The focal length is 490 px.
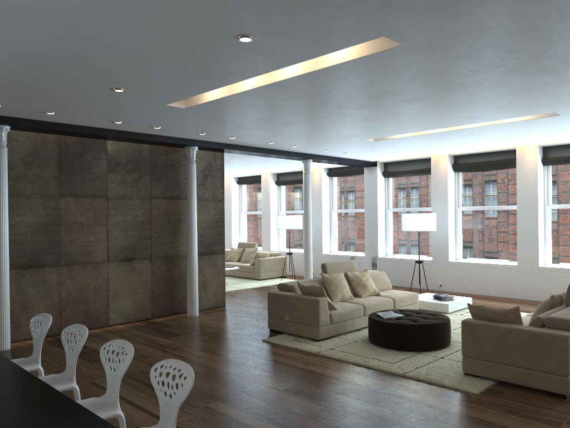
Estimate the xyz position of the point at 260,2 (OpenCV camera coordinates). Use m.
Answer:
(-0.15, -1.30, 3.04)

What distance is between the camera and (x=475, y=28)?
138 inches

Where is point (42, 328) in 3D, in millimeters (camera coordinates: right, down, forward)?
(-2098, 988, 4262)

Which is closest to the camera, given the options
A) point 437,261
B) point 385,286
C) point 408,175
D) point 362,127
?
point 362,127

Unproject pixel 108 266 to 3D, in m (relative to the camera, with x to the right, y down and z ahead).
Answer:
(-2.74, 0.81, 7.67)

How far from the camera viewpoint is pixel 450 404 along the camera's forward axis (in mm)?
4380

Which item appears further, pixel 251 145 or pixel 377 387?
pixel 251 145

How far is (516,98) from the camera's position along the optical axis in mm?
5646

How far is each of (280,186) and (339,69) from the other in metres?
10.6

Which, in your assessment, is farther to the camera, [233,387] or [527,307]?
[527,307]

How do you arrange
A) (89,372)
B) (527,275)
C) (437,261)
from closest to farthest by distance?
1. (89,372)
2. (527,275)
3. (437,261)

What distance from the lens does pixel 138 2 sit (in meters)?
3.02

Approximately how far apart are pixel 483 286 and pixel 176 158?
22.0 feet

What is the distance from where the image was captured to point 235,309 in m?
9.06

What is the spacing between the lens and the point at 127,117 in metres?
6.44

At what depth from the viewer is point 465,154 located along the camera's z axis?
10687 millimetres

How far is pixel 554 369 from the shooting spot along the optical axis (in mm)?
4494

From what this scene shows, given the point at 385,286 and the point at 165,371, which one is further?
the point at 385,286

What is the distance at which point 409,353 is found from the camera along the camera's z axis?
5.94 meters

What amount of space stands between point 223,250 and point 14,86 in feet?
16.4

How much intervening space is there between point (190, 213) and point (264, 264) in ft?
16.2

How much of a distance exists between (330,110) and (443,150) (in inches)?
188

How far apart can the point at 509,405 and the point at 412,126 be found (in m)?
4.20
